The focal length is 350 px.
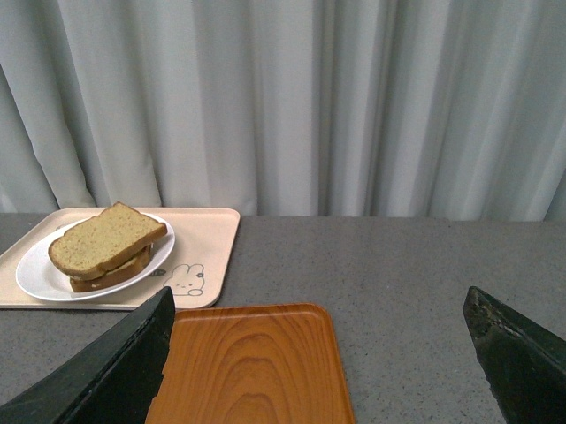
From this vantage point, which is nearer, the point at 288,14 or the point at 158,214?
the point at 288,14

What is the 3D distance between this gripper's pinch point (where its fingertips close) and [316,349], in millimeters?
350

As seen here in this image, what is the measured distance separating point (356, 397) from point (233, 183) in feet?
1.414

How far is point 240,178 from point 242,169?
0.021 m

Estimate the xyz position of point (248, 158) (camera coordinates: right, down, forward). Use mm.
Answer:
(-65, -107, 652)

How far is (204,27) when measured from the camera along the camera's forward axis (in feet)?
1.719

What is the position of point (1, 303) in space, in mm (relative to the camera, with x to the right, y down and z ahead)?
(-397, 123, 491)

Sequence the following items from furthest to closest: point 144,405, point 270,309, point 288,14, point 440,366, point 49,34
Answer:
1. point 49,34
2. point 288,14
3. point 270,309
4. point 440,366
5. point 144,405

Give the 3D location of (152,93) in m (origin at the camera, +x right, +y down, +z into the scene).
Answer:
(-0.223, -0.210, 0.598)

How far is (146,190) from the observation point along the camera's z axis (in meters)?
0.682

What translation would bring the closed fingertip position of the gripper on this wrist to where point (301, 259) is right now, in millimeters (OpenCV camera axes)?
(21, 49, 481)

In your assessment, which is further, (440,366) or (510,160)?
(510,160)

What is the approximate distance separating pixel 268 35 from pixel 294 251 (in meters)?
0.350

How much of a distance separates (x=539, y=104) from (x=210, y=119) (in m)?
0.567

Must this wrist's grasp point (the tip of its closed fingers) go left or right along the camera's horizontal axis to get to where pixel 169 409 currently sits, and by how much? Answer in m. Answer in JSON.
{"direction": "left", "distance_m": 0.126}

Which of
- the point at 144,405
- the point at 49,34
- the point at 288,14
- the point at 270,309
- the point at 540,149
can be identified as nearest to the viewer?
the point at 144,405

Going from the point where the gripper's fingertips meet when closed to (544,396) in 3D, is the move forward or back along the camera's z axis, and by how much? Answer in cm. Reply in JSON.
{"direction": "back", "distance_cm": 2.8}

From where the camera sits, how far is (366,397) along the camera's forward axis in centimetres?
37.1

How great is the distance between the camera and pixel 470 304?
97mm

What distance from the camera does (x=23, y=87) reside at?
1.855ft

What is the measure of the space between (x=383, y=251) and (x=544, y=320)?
9.30 inches

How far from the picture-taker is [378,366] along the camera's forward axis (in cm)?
40.4

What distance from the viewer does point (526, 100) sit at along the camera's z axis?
0.601m

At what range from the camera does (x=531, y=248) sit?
1.971ft

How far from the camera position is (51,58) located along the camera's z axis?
0.579m

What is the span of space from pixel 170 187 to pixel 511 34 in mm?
632

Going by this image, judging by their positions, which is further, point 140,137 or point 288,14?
point 140,137
